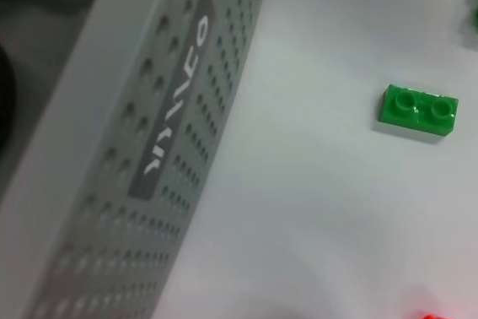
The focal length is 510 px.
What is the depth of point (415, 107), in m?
0.230
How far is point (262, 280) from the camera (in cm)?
22.4
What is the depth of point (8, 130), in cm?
24.0
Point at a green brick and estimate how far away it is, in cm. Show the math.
Location: (407, 108)
Opposite edges: (383, 103), (455, 118)
Apparent span = sqrt((455 - 383)**2 + (118 - 103)**2) = 74 px
Real span ~ 3.2 cm
Depth = focal length * real span / apparent span = 510 * 3.2 / 74 = 22.1 cm
